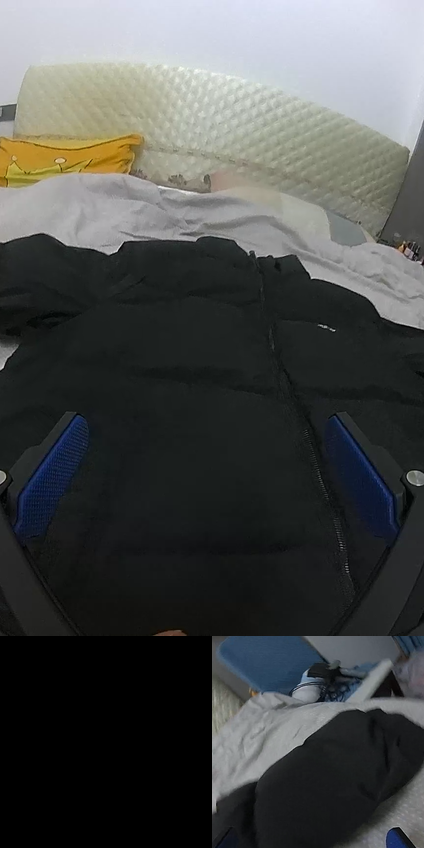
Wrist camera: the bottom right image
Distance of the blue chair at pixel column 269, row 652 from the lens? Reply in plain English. I'd estimate 0.774 meters.
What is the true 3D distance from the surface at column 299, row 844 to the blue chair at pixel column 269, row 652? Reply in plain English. About 0.832 meters.
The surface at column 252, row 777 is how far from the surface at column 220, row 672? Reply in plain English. Somewhere around 0.986 meters.
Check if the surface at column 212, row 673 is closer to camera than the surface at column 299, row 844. No.
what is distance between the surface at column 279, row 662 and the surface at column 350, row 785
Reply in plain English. Just about 0.787 meters.
